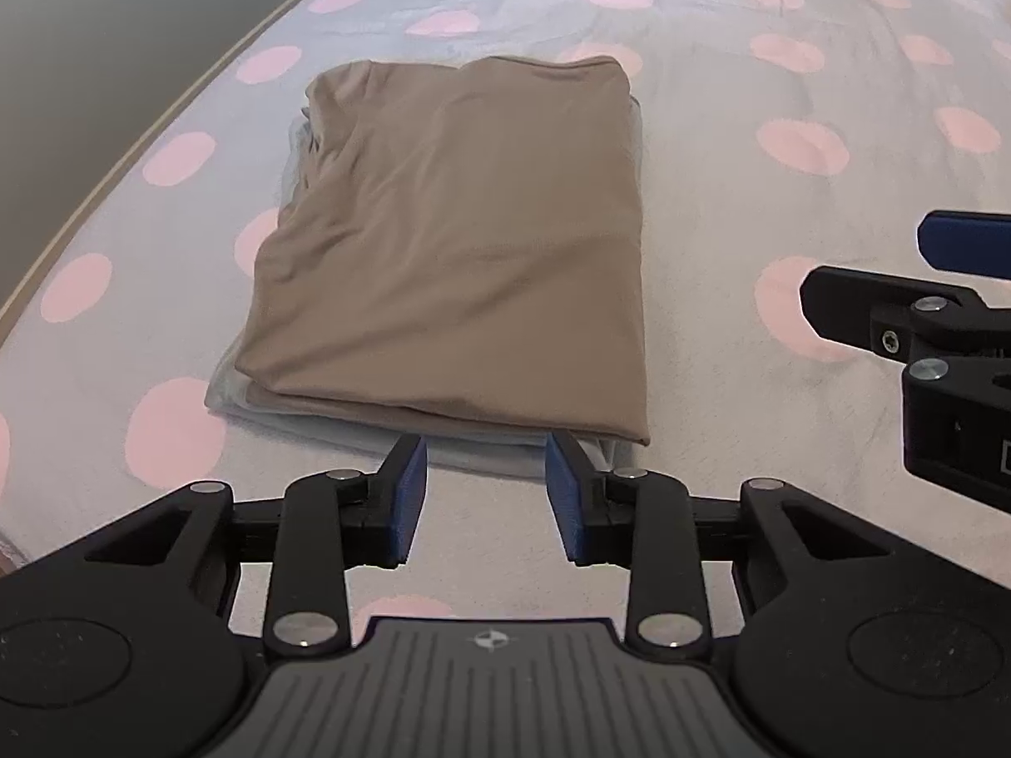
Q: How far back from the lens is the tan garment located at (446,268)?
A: 31 centimetres
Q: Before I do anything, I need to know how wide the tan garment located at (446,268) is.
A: 19 centimetres
